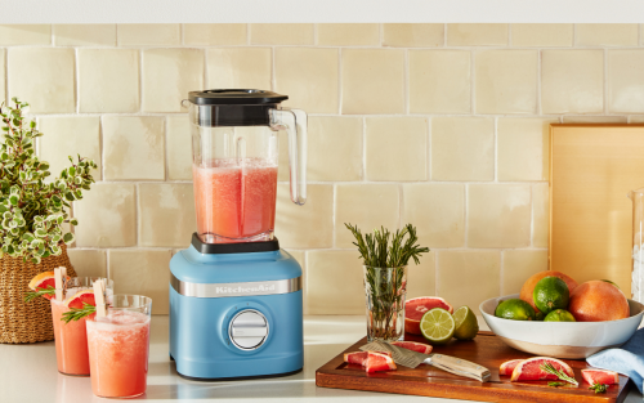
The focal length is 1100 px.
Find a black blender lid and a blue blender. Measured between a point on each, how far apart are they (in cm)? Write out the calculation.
Black blender lid: pixel (235, 97), depth ≈ 149.6 cm
Blue blender: pixel (237, 242), depth ≈ 151.4 cm
Offset across the image ≈ 19.9 cm
Depth offset = 151.4 - 149.6 = 1.8 cm
Distance = √(offset across the image² + depth offset²) = √(19.9² + 1.8²) = 20.0 cm
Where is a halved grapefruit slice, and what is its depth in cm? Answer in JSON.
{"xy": [536, 371], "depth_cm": 143.4}
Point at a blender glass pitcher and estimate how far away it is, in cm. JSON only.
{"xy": [242, 161], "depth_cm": 154.1}
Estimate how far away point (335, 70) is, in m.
1.815
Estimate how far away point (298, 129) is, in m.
1.542
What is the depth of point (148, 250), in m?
1.846
